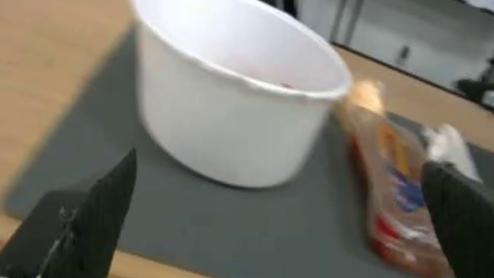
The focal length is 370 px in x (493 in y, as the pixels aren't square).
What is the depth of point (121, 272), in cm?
25.6
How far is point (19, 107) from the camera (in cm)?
34.3
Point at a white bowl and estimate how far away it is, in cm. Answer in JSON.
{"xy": [240, 83], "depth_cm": 28.8}
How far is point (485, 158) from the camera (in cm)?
62.9
